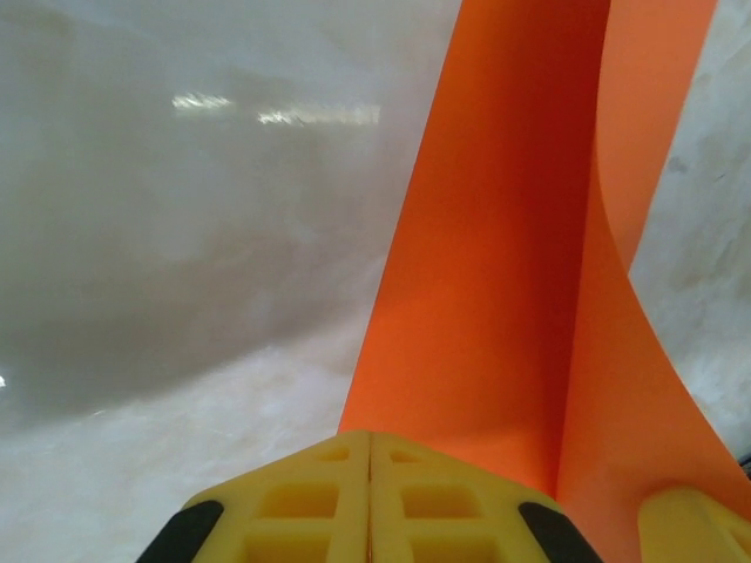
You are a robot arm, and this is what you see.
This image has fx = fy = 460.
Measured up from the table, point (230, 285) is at 0.00 meters.
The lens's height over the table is 0.10 meters.
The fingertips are 0.03 meters off the table.
